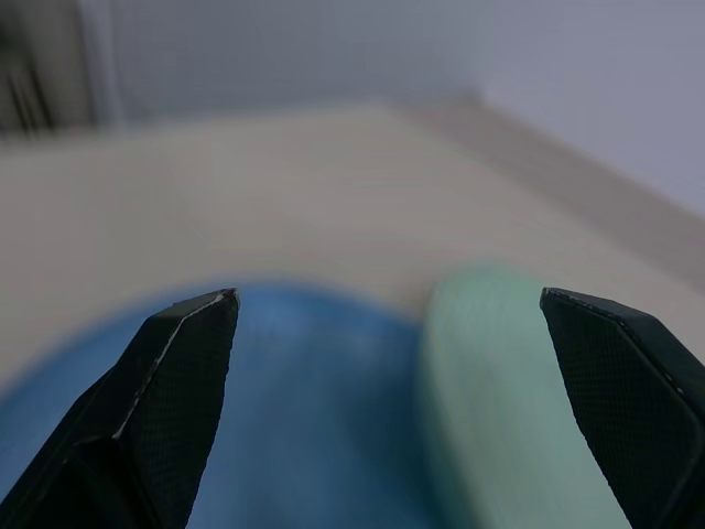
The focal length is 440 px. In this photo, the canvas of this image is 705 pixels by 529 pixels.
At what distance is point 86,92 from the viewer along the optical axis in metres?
0.863

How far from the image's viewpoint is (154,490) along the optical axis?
0.204ft

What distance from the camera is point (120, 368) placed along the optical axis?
0.065 meters

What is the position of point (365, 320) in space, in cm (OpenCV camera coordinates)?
(0.6, 2.6, 20.8)

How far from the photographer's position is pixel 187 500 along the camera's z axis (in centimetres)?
7.1

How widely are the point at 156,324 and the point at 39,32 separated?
107.3 centimetres

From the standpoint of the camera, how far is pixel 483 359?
0.666ft

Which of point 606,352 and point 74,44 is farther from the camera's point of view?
point 74,44

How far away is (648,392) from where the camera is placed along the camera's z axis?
0.217ft

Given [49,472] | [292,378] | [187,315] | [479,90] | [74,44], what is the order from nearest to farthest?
[49,472], [187,315], [292,378], [479,90], [74,44]

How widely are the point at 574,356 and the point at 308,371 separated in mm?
116

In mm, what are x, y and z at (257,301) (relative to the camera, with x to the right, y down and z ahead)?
(-43, 16, 199)

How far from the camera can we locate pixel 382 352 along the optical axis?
0.651 ft

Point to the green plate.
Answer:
(496, 409)

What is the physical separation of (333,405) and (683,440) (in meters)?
0.130

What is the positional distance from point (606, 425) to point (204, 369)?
0.074 m

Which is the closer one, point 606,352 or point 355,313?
point 606,352

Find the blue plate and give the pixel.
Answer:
(307, 418)

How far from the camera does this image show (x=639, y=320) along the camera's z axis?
0.075 metres
